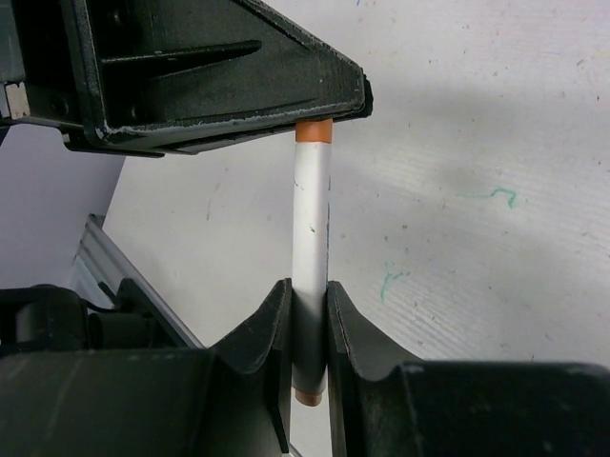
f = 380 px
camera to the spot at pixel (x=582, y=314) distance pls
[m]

0.185 m

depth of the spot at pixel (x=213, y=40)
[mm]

116 mm

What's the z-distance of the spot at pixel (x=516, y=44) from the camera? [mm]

228 mm

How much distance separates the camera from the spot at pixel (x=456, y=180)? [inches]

9.4 in

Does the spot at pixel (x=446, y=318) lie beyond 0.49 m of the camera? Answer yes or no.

No

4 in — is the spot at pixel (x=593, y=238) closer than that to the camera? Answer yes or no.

No

